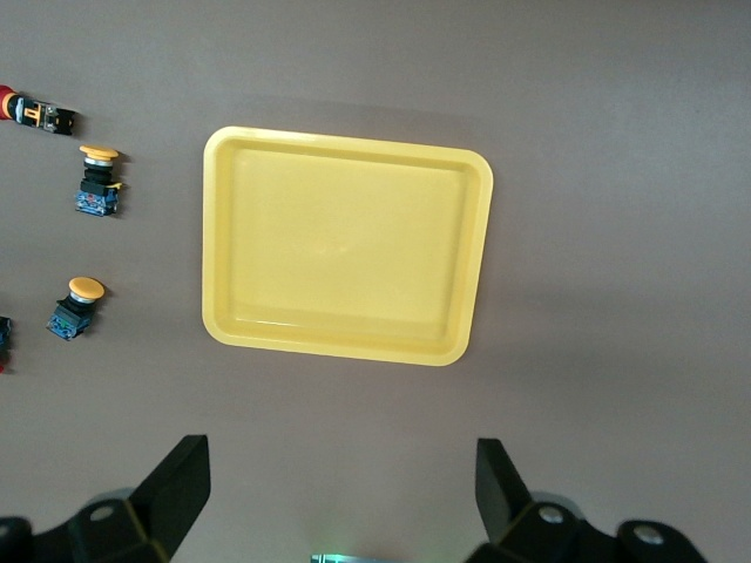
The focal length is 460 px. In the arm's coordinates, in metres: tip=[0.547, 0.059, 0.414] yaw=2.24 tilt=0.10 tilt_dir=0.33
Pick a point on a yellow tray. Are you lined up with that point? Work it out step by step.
Yellow tray: at (343, 243)
Going straight down, the gripper lands at: (377, 261)
Gap right in the picture ~ -0.043 m
Gap up in the picture ~ 0.023 m
Picture right, in the arm's axes = (cos(yaw), sin(yaw)) = (cos(2.24), sin(2.24)) = (-0.620, 0.784)
Picture up, in the arm's axes = (-sin(yaw), cos(yaw)) = (-0.784, -0.620)
Move = gap right * picture right + gap up * picture up = -0.043 * (-0.620, 0.784) + 0.023 * (-0.784, -0.620) = (0.009, -0.048) m
New position = tip + move = (0.547, 0.059) + (0.009, -0.048) = (0.556, 0.011) m
Length of the move = sqrt(0.009**2 + (-0.048)**2) = 0.049 m
Lined up (within 0.02 m)? 0.049 >= 0.02, so no
